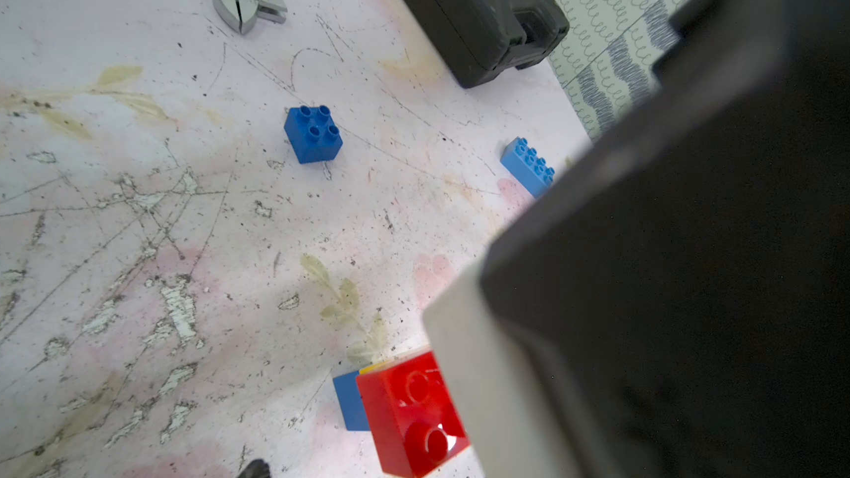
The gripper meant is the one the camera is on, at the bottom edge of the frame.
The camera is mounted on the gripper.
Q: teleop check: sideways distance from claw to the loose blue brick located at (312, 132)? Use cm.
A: Close to 4.8 centimetres to the left.
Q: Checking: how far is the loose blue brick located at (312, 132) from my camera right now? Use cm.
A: Somewhere near 24.3 centimetres.
